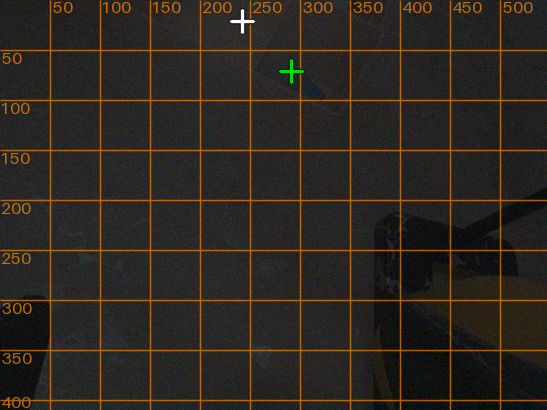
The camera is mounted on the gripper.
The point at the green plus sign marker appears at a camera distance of 49.4 centimetres.
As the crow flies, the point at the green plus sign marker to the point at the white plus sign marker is 6.3 centimetres.
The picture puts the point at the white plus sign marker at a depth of 49.6 centimetres.
